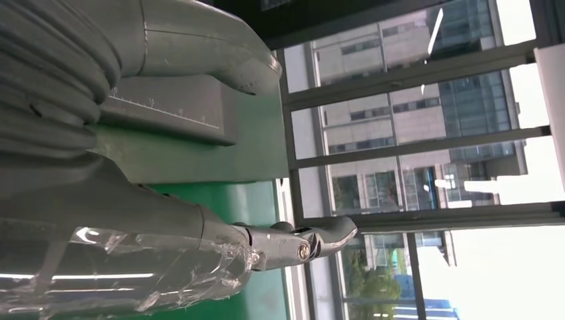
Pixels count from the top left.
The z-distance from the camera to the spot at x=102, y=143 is 13.1 in.
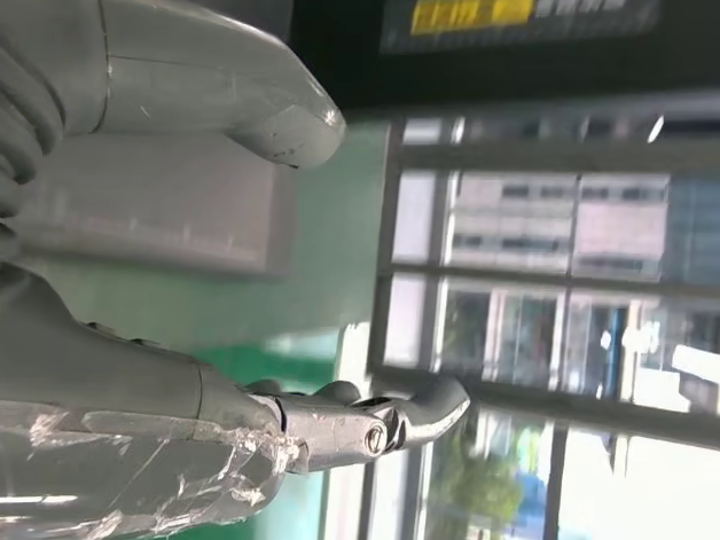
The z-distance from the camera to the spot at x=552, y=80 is 15.4 in.
